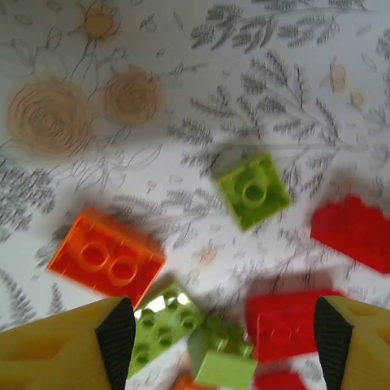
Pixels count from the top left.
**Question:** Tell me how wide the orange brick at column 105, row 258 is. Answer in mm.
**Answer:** 46 millimeters.

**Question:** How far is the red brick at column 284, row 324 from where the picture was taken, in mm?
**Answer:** 182 millimeters.

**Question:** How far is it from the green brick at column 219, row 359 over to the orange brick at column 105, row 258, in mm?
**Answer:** 80 millimeters.

